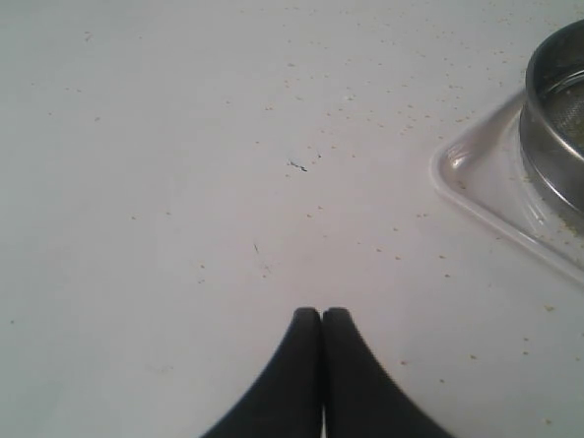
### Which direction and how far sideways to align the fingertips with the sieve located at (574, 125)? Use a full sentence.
Laterally, the sieve located at (574, 125) lies away from the gripper tips by 0.170m right.

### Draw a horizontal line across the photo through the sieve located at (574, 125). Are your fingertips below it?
Yes.

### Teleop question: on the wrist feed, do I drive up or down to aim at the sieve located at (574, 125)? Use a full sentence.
For the fingers to point right at the sieve located at (574, 125), the wrist-cam view says move up.

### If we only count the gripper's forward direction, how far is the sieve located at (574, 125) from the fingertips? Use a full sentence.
Along the tool axis, the sieve located at (574, 125) sits beyond the tool tip by 0.221m.

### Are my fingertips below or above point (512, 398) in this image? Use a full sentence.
The fingertips appear above point (512, 398) in the image.

